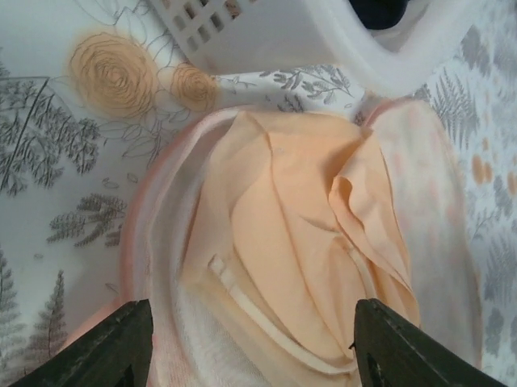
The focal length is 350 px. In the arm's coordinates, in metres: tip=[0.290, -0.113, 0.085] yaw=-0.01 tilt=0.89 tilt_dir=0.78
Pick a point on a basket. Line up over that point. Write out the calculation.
Basket: at (238, 36)
Going straight down, the gripper lands at: (181, 301)
Error right in the image ~ 0.019 m
Error up in the image ~ 0.104 m
Image right, in the arm's axes = (cos(yaw), sin(yaw)) = (cos(-0.01), sin(-0.01)) = (1.000, -0.010)
Image up, in the arm's axes = (-sin(yaw), cos(yaw)) = (0.010, 1.000)
Move = error right * image right + error up * image up = 0.019 * (1.000, -0.010) + 0.104 * (0.010, 1.000) = (0.020, 0.104) m
Goal = tip + move = (0.290, -0.113) + (0.020, 0.104) = (0.310, -0.009) m
Distance to move = sqrt(0.020**2 + 0.104**2) = 0.106 m
Lined up before the move (within 0.02 m)? 0.106 >= 0.02, so no
